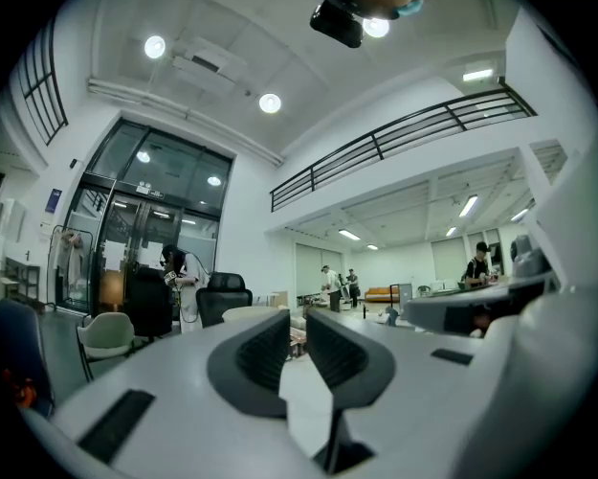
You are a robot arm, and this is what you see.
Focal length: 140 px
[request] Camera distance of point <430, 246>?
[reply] 465.2 centimetres
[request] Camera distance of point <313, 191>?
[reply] 295.1 centimetres
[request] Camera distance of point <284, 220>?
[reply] 325.0 centimetres
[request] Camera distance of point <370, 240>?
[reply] 481.5 centimetres
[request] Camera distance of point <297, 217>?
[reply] 299.2 centimetres
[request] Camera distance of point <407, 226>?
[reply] 377.8 centimetres
